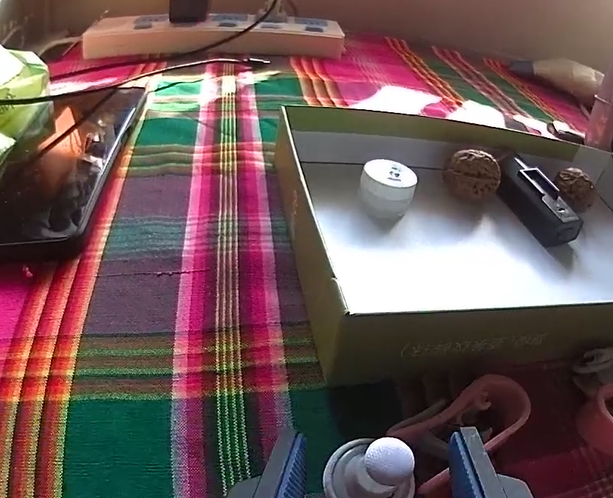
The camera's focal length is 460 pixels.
i need the depth for the point at (583, 158)
A. 39.2 centimetres
B. 27.4 centimetres
B. 27.4 centimetres

Please report the distance between the lens and the point at (426, 179).
A. 25.5 centimetres
B. 14.1 centimetres
A. 25.5 centimetres

Which one's nearer, the point at (66, 289) or the point at (287, 32)?
A. the point at (287, 32)
B. the point at (66, 289)
B. the point at (66, 289)

depth check: the point at (543, 288) vs the point at (394, 91), which is farther
A. the point at (543, 288)
B. the point at (394, 91)
B. the point at (394, 91)

How far away from the viewer does the point at (127, 279) sit?
A. 137.1 centimetres
B. 69.0 centimetres
C. 34.8 centimetres
D. 17.5 centimetres
D. 17.5 centimetres

